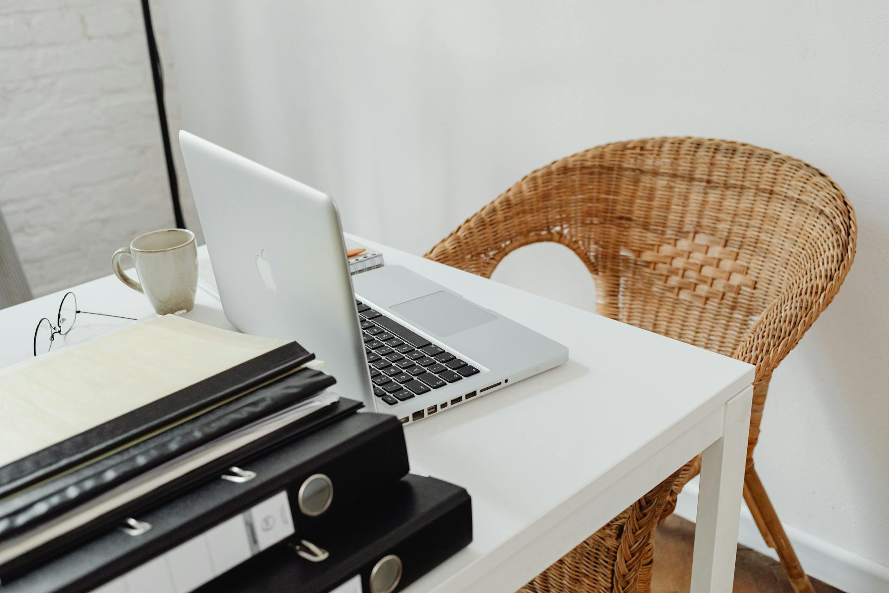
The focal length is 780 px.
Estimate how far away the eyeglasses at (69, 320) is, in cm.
96.0
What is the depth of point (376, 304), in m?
0.74
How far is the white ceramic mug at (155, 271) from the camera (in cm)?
95.3
